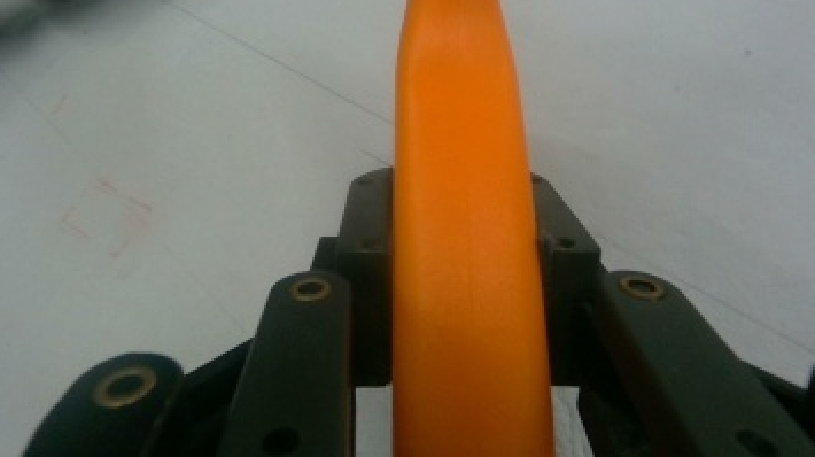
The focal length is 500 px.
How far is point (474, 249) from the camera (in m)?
0.079
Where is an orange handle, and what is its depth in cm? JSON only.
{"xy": [471, 377], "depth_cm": 7.1}
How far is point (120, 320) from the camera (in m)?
0.184
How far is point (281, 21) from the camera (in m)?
0.247
